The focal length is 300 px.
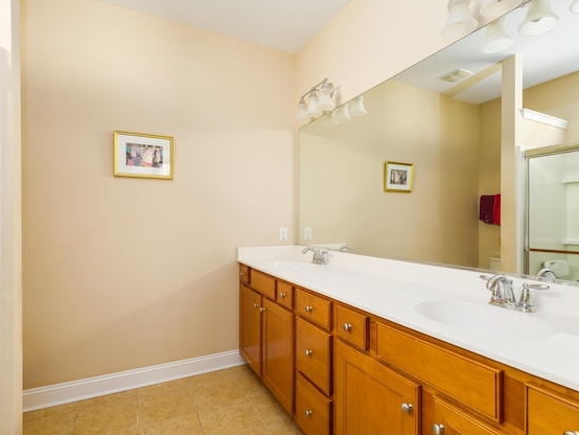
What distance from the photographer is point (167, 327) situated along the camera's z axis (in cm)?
222

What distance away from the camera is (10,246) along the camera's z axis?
121cm

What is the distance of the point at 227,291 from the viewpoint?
242 centimetres

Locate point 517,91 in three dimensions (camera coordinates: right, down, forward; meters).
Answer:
(0.88, -0.48, 1.17)

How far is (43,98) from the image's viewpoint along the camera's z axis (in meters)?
1.90

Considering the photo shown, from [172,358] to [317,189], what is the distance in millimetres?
1691

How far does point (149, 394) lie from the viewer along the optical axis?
202cm

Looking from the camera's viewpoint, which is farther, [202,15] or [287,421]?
[202,15]

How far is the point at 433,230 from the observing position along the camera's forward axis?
60.1 inches

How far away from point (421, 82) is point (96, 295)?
238 cm

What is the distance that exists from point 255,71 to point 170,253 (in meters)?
1.63

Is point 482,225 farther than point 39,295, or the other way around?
point 39,295

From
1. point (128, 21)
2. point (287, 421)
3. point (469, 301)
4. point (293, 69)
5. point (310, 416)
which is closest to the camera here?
point (469, 301)

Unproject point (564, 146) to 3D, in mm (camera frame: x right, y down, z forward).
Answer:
(940, -241, 1041)

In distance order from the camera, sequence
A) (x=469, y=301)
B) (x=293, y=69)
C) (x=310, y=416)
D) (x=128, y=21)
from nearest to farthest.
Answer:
(x=469, y=301), (x=310, y=416), (x=128, y=21), (x=293, y=69)

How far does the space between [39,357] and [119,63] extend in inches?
78.8

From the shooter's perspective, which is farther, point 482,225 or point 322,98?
point 322,98

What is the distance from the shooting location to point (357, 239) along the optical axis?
2.03 metres

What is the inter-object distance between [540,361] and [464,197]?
2.81ft

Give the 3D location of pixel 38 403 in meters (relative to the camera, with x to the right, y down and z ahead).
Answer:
(-1.57, 1.16, 1.85)

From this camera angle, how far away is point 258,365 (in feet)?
6.72

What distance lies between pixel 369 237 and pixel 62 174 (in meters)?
2.02

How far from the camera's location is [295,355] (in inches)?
62.5
